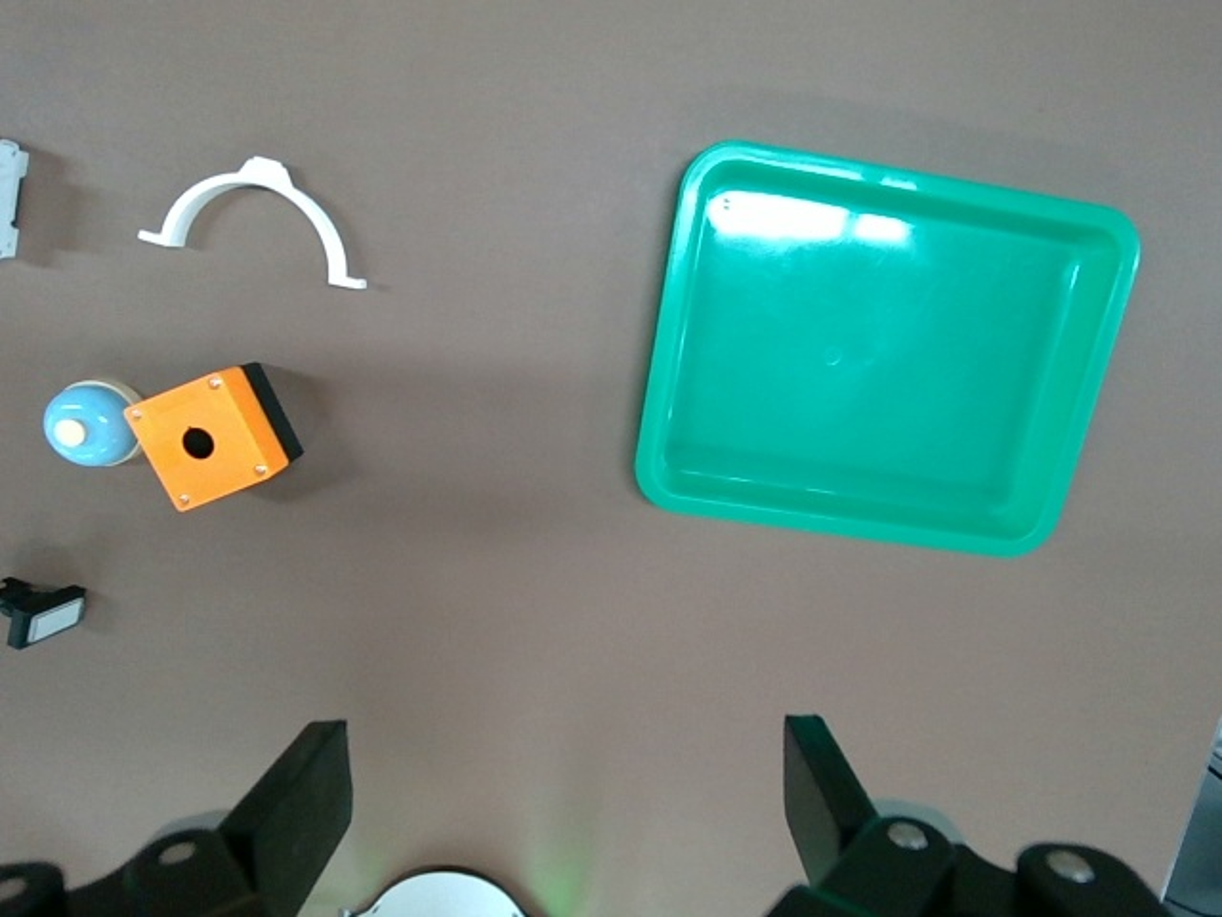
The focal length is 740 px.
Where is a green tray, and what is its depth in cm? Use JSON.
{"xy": [884, 342], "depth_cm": 55.5}
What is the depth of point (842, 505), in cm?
57.1
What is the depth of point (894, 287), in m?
0.54
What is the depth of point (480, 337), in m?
0.54
